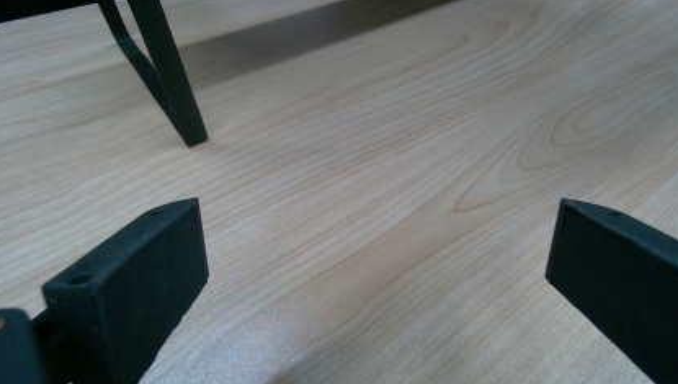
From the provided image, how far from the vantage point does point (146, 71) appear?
0.767ft

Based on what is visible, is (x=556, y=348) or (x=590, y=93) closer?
(x=556, y=348)

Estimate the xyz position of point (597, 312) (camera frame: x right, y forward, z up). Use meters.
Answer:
(0.053, 0.072, -0.025)

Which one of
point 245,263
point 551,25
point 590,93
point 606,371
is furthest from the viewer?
point 551,25

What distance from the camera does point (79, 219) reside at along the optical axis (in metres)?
0.144

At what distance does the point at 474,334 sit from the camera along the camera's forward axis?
4.12 inches

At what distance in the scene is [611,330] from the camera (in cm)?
6.9

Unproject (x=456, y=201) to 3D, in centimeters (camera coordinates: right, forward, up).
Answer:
(4.7, 14.3, -0.4)

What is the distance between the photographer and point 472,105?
0.194 m

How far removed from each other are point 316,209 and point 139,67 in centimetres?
18.2

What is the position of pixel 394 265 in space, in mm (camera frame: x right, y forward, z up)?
(19, 123, -25)

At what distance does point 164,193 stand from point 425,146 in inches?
4.73

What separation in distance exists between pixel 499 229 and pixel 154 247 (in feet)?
0.377

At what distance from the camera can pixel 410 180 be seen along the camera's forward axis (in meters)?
0.153

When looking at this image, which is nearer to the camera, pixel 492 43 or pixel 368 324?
pixel 368 324

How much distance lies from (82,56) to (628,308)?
0.340 metres

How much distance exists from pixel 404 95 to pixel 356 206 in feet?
0.300

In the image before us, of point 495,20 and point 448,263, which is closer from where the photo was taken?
point 448,263

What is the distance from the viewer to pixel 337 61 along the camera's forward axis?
24.0 cm

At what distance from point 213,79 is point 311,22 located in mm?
114

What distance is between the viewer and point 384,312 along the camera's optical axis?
11.1 cm

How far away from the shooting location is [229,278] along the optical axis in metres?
0.122

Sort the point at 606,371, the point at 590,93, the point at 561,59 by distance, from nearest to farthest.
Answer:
the point at 606,371, the point at 590,93, the point at 561,59
